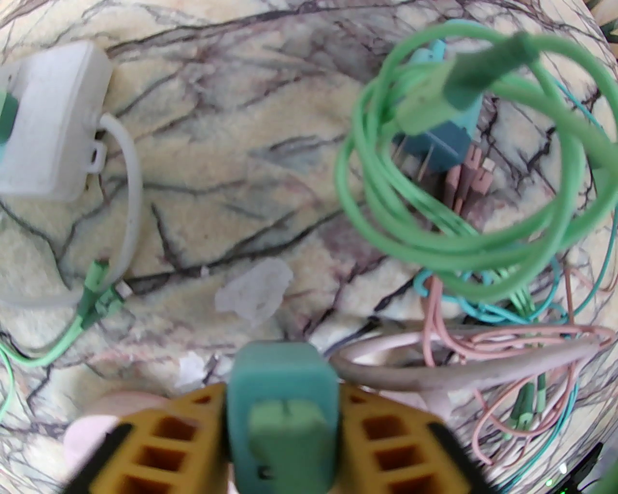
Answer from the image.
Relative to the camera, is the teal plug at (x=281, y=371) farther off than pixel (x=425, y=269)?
No
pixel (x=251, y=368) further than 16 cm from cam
No
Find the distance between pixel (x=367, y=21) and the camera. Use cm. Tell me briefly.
Pixel (x=367, y=21) lies at roughly 14.2 cm from the camera.
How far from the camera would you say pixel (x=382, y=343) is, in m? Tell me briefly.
The depth of pixel (x=382, y=343) is 0.135 m.
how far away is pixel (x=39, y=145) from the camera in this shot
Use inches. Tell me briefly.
Pixel (x=39, y=145) sits 4.3 in from the camera.
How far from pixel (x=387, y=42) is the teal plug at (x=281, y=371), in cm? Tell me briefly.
The distance separating the teal plug at (x=281, y=371) and pixel (x=387, y=42) is roughly 16.4 cm.
